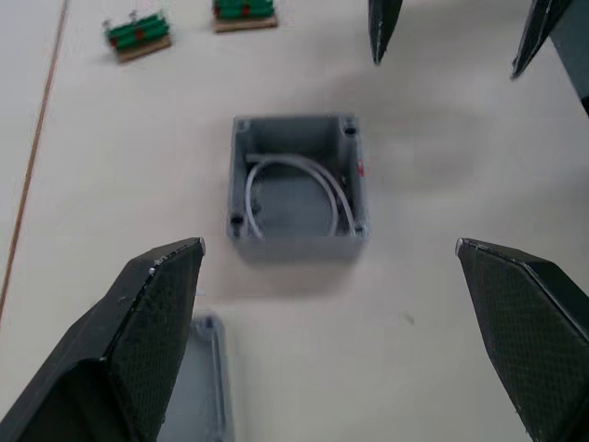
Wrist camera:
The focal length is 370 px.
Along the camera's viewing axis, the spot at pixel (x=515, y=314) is 0.08 m out.
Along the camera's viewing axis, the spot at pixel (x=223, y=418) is 0.18 m out.
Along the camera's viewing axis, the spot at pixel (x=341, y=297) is 0.21 m out.
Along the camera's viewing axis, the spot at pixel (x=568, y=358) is 0.06 m out.
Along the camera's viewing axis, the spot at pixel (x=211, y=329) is 0.19 m out.
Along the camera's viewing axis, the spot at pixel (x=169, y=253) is 0.08 m out.
